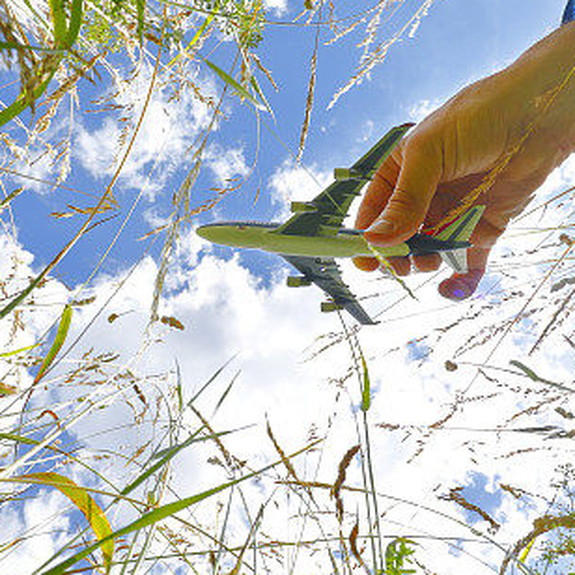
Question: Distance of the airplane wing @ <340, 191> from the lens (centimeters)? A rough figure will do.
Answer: It's roughly 34 centimeters from the lens.

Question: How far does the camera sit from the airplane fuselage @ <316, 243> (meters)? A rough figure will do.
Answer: 0.33 meters.

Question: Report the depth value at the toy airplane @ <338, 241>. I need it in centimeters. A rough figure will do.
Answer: Roughly 33 centimeters from the viewpoint.

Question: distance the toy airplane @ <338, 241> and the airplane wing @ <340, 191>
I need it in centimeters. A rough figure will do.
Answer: Best guess: 3 centimeters.

